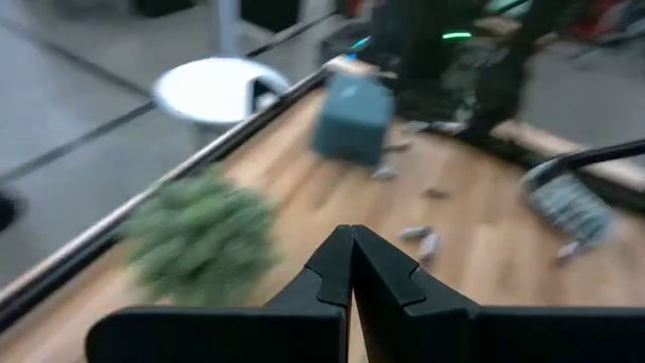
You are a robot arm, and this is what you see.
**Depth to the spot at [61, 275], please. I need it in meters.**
0.359 meters

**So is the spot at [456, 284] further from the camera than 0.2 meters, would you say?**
Yes

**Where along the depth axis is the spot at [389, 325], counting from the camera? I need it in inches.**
2.6 inches

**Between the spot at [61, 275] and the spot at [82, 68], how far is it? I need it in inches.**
102.9 inches

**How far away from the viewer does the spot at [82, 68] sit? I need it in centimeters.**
232.0 centimeters

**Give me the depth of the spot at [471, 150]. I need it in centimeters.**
66.7 centimeters

